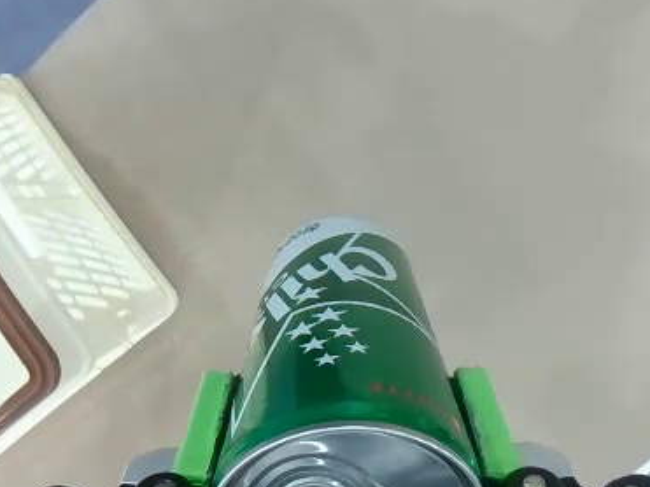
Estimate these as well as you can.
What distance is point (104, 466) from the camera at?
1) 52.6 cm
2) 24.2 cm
1
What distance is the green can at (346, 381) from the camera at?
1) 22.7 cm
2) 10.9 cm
2
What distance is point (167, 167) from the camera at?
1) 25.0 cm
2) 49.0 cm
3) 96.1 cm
2
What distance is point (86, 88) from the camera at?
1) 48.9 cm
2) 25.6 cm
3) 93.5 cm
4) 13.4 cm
1
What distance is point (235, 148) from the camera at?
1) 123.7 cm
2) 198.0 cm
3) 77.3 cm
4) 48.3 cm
4
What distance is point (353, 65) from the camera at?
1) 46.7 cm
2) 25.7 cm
1
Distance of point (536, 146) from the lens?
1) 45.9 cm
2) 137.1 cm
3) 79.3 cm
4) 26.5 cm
1
